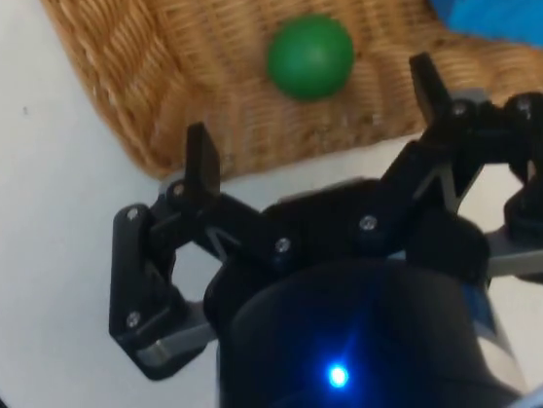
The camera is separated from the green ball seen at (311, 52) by 29.7 cm.
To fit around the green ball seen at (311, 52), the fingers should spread 4.4 cm.
